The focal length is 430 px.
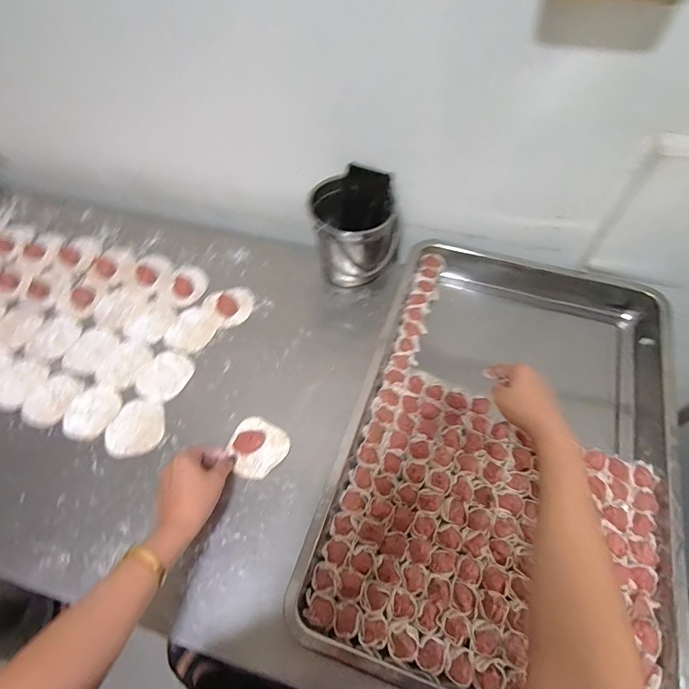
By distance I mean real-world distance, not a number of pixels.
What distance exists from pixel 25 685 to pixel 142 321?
1.620ft

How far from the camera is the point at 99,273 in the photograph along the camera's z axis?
0.747 metres

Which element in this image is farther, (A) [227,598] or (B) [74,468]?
(B) [74,468]

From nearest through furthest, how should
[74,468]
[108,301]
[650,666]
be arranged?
[650,666] → [74,468] → [108,301]

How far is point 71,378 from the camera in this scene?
2.124ft

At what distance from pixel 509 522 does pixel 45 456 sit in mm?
609

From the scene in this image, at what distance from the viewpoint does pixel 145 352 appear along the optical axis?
2.181 ft

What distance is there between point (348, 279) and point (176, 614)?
52.1cm

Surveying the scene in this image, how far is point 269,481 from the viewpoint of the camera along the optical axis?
0.557 metres

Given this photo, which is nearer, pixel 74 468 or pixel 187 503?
pixel 187 503

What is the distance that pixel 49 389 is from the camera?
0.640m

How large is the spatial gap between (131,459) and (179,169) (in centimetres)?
62.3

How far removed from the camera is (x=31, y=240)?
31.35 inches

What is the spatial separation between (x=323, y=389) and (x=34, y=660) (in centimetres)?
41.0

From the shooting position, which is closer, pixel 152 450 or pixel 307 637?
pixel 307 637

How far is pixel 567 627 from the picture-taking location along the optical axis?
0.972ft

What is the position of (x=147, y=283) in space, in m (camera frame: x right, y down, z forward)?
(-0.339, -0.105, 0.736)

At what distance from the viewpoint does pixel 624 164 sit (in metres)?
0.553

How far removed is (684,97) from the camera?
0.473 metres

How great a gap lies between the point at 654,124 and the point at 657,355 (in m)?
0.303

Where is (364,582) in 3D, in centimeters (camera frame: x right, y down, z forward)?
(2.2, 25.9, 46.6)

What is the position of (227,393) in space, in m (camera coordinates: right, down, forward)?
(-0.171, 0.071, 0.625)

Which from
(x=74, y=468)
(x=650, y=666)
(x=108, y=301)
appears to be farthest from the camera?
(x=108, y=301)
